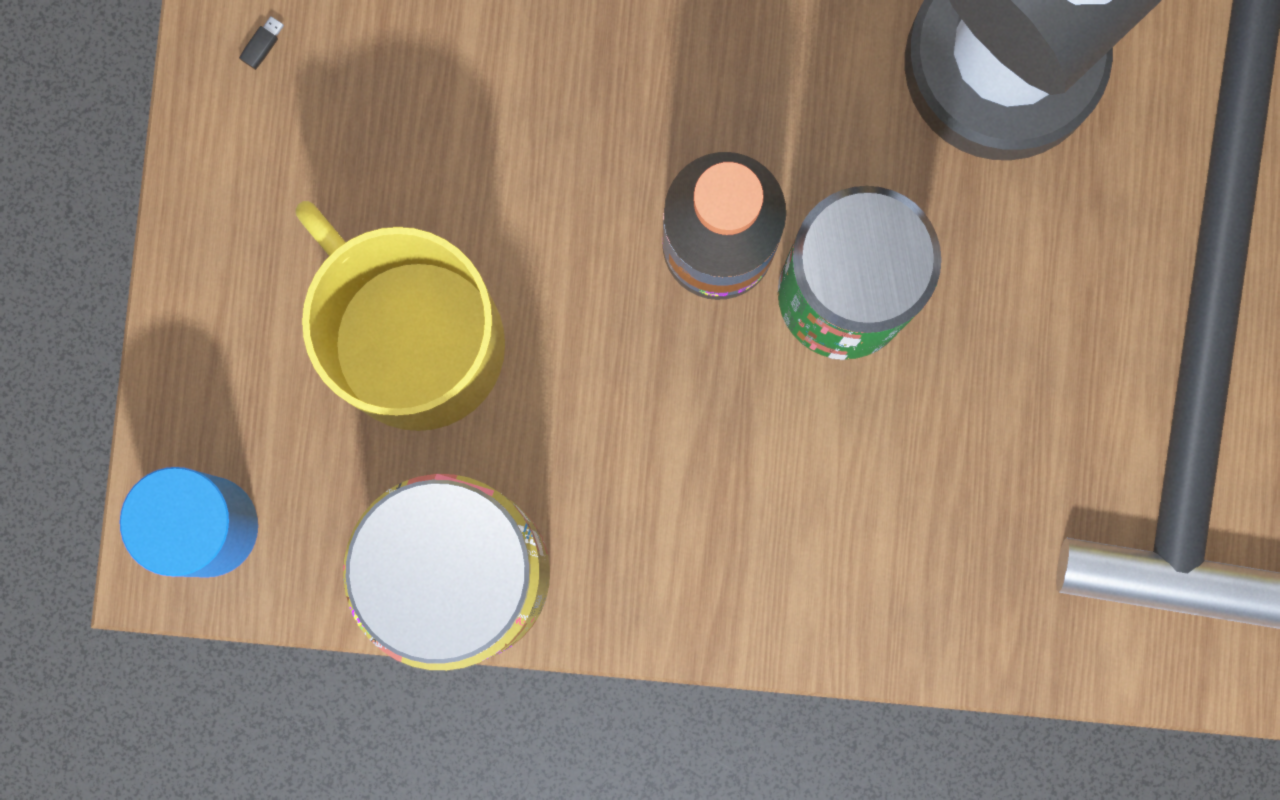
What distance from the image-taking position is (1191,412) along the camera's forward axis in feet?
3.521

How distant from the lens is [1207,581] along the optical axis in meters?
1.064

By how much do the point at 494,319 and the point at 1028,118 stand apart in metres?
0.278

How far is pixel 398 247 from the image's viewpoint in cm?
104.5

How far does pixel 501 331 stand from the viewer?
1077 millimetres

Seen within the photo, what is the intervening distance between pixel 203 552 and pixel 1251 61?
1.826ft

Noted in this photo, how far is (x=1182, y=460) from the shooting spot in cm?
107.2

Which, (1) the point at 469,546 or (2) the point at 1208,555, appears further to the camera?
(2) the point at 1208,555

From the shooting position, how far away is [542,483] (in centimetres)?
109.5

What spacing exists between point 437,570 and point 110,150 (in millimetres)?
1187

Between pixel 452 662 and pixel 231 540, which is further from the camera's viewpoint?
pixel 231 540

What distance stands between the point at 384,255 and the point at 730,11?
8.55 inches

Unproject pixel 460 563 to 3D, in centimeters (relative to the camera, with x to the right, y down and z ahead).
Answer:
(-7.7, 7.0, 95.4)

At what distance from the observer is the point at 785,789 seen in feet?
6.492

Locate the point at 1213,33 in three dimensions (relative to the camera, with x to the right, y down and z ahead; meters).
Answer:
(0.288, -0.184, 1.114)

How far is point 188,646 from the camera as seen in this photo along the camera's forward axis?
78.38 inches
